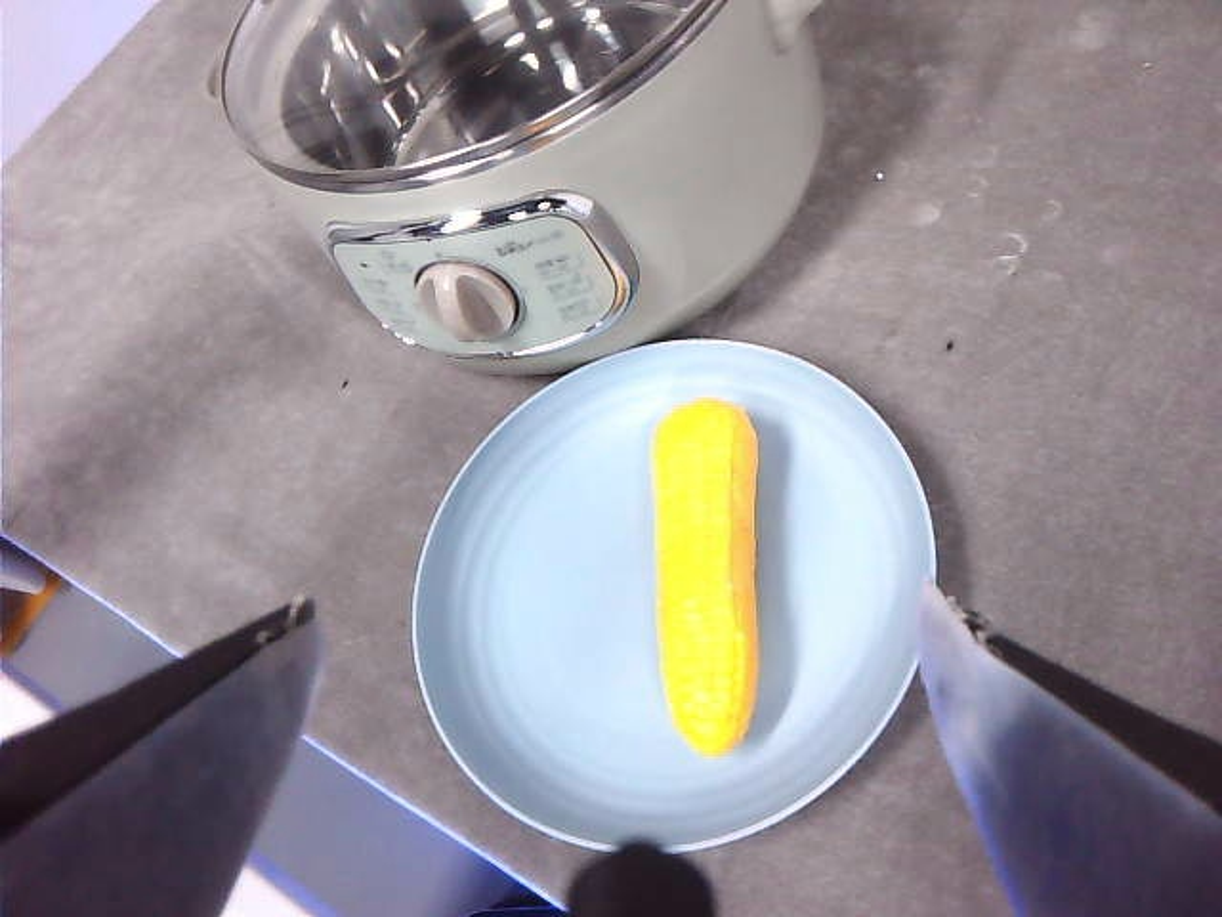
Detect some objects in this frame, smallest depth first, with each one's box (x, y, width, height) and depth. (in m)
1. white electric cooker: [220, 0, 603, 373]; 0.303 m
2. yellow corn cob: [653, 399, 105, 356]; 0.320 m
3. light blue plate: [412, 340, 522, 510]; 0.346 m

